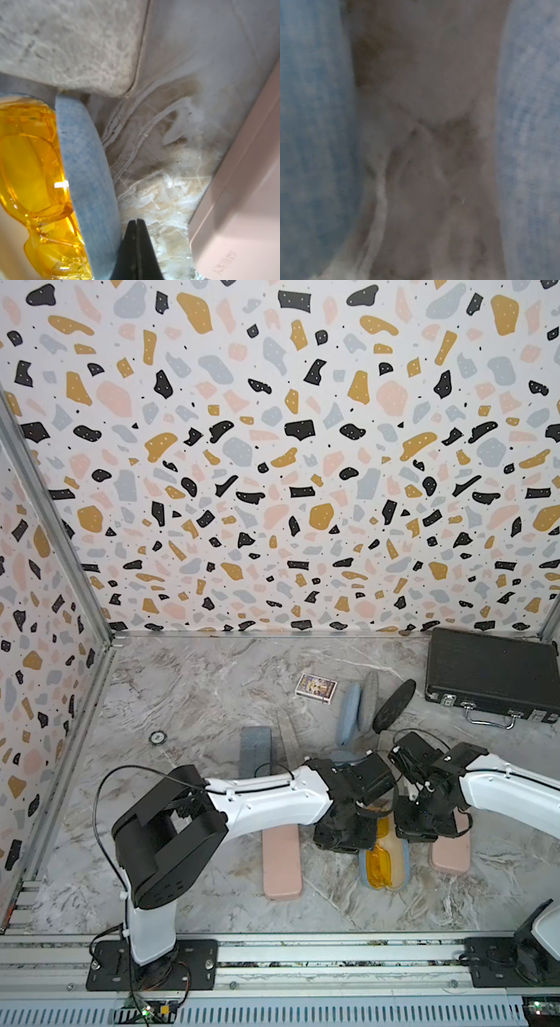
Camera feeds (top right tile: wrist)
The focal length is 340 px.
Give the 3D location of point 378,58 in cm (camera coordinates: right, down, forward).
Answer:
(-0.8, -1.7, 8.3)

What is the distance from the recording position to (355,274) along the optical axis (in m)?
0.100

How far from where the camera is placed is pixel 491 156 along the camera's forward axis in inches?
3.60

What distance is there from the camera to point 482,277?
10.3cm

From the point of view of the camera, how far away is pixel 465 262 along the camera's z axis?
0.331 ft

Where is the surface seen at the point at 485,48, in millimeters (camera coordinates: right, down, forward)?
(16, -21, 83)

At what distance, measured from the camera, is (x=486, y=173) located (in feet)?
0.304

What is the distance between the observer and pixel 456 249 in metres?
0.100

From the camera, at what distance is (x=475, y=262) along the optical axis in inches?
3.99

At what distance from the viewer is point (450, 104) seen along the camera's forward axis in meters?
0.087

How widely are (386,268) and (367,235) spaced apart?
0.012 metres

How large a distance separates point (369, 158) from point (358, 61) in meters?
0.022

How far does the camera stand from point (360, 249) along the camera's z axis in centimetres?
9.8

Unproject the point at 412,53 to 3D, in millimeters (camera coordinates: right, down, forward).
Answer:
(-1, -18, 83)
